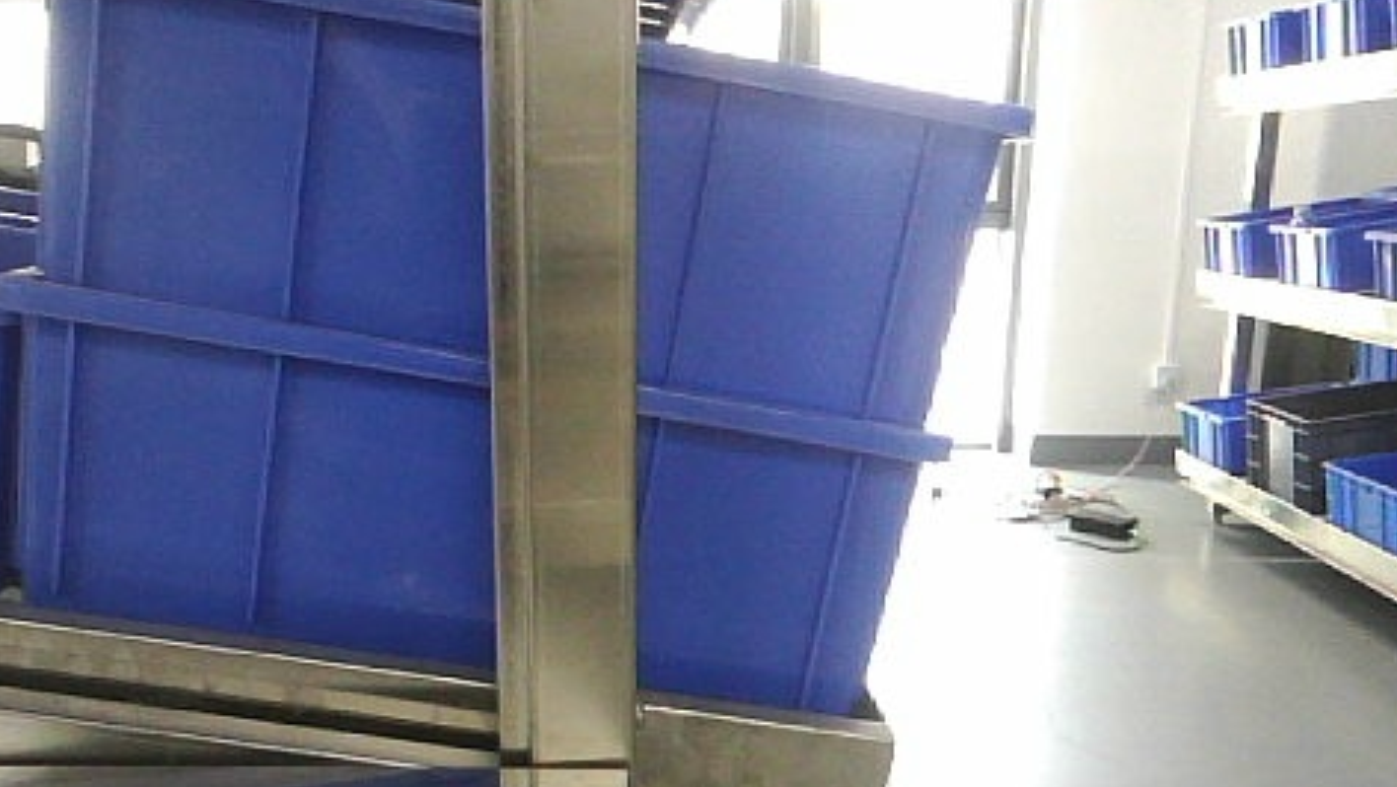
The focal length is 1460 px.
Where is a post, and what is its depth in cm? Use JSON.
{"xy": [566, 321], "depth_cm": 61.3}
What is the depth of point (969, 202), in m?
0.690
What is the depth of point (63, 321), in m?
0.698
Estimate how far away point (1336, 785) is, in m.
2.587
